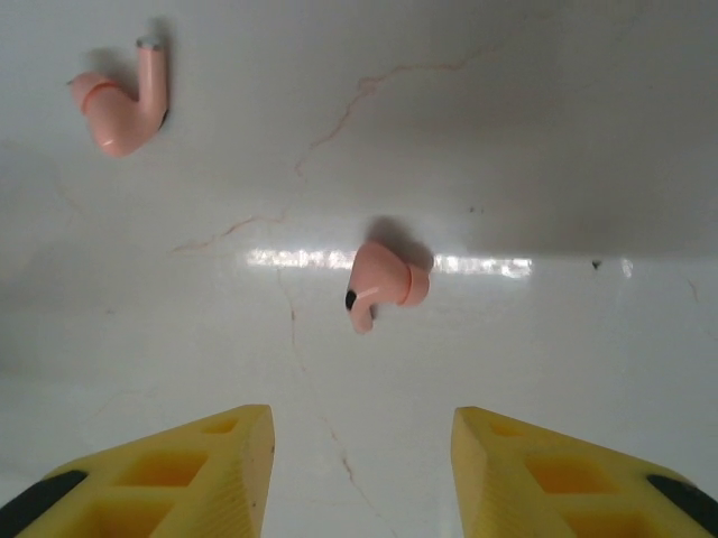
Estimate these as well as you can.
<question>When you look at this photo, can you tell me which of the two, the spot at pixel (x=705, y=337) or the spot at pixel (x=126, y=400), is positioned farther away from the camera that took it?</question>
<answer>The spot at pixel (x=126, y=400) is the farther one.</answer>
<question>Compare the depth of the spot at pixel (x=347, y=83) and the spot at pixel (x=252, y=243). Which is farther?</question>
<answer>Looks like the spot at pixel (x=252, y=243).</answer>
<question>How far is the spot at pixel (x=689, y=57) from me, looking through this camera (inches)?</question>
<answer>Depth: 3.4 in.</answer>
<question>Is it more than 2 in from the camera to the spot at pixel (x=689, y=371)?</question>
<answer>Yes</answer>
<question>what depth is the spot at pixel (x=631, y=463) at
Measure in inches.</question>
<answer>It's roughly 2.6 in from the lens.</answer>
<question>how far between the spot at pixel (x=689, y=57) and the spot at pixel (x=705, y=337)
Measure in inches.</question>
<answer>Best guess: 2.8 in.</answer>
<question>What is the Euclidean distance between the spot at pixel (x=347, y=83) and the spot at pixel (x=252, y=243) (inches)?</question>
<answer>Estimated: 2.2 in.</answer>
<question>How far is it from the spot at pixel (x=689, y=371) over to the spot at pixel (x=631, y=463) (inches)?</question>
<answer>About 2.9 in.</answer>
